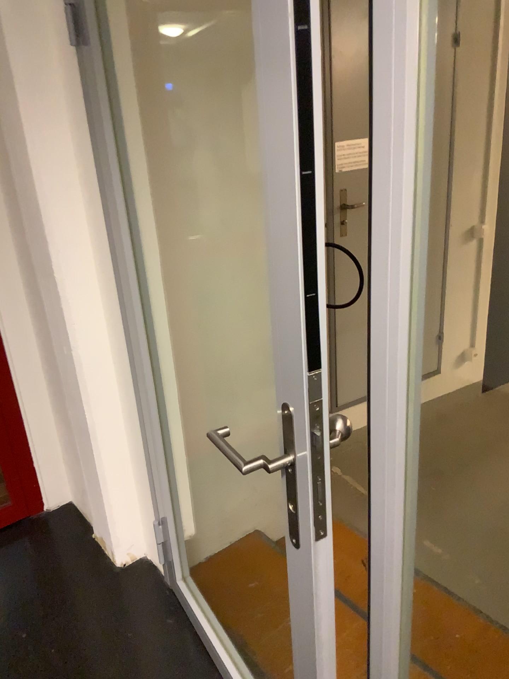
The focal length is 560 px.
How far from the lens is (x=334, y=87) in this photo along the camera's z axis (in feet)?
8.72

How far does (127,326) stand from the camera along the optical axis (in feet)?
5.52

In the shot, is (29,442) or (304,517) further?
(29,442)

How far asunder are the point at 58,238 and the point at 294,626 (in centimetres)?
125

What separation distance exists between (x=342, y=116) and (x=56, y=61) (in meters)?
1.53

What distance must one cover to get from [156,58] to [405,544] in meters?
1.41

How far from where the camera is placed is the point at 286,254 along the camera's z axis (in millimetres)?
799

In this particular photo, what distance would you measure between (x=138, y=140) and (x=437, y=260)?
2.27 meters

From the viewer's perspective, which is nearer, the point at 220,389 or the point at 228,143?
the point at 228,143

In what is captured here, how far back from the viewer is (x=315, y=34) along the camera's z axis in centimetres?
71

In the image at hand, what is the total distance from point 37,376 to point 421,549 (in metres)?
1.83

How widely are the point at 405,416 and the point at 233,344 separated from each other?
118 centimetres

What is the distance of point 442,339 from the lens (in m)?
3.56

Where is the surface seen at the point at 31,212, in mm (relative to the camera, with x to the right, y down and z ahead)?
(-743, -402, 1888)

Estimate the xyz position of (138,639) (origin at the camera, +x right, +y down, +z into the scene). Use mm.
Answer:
(-381, 1013, 1859)

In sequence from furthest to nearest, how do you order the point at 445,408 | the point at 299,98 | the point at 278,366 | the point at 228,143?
the point at 445,408 > the point at 228,143 > the point at 278,366 > the point at 299,98

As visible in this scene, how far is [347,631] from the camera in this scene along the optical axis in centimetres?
183

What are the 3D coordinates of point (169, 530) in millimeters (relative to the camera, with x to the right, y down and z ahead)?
(-288, 683, 1941)

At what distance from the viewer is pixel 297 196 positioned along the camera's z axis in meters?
0.77

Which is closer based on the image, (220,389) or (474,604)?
(220,389)

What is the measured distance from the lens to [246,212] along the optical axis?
76.1 inches

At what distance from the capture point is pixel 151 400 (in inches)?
69.6

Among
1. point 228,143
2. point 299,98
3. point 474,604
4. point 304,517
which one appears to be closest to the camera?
point 299,98
